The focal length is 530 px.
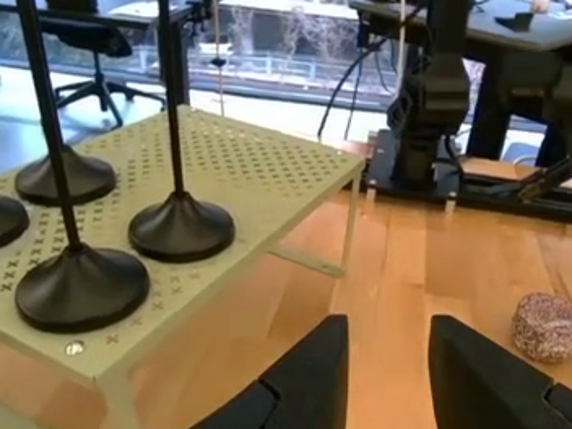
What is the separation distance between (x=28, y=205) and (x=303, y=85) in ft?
10.751

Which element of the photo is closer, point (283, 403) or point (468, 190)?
point (283, 403)

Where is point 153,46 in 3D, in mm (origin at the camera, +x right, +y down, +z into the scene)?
(-789, -1014, 3340)

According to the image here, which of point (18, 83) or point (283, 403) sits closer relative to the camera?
point (283, 403)

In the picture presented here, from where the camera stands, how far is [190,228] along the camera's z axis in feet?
1.134

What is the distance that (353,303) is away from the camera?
0.524 m

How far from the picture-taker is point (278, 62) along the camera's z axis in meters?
3.510

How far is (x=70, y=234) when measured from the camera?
289 millimetres

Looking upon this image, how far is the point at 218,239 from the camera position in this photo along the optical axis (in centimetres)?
34.8

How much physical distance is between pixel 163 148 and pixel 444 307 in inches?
12.34

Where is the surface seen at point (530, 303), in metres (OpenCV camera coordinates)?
(0.229, 0.083, 0.467)

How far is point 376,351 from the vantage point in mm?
467

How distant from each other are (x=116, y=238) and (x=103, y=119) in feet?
9.889

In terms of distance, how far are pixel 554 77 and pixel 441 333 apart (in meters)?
0.313

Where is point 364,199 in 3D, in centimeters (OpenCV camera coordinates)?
(10.9, -2.1, 71.4)

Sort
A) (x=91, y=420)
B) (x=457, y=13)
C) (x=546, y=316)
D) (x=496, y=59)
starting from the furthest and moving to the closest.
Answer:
(x=496, y=59)
(x=457, y=13)
(x=546, y=316)
(x=91, y=420)

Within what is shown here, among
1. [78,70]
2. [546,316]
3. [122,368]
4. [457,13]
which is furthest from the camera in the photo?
[78,70]

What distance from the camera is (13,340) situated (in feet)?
0.927

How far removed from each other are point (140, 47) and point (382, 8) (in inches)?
99.84

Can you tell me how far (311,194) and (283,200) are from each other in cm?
2.6

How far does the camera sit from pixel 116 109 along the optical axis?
10.377ft

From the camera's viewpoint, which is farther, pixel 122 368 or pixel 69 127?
pixel 69 127

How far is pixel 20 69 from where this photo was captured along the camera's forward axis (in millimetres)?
3814
